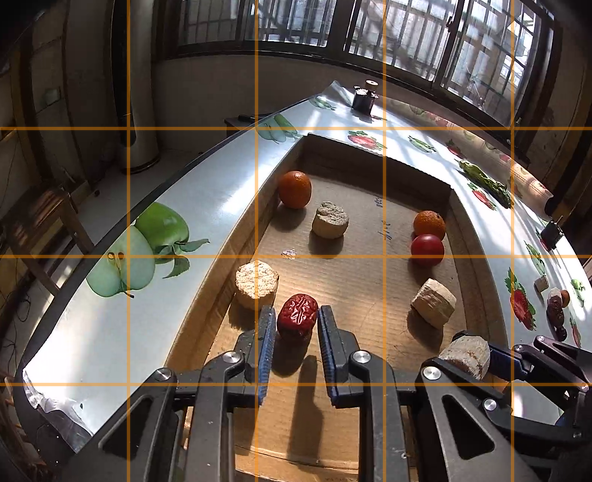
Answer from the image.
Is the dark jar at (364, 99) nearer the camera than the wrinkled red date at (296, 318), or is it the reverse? wrinkled red date
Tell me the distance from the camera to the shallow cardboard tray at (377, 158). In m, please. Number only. 0.251
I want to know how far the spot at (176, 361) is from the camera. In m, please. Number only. 0.085
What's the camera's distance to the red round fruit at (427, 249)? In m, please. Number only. 0.171
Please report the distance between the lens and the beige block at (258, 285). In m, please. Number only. 0.133
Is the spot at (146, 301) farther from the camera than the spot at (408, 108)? no
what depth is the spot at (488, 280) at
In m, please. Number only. 0.148
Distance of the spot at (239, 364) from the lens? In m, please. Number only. 0.072
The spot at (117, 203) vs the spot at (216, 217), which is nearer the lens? spot at (216, 217)
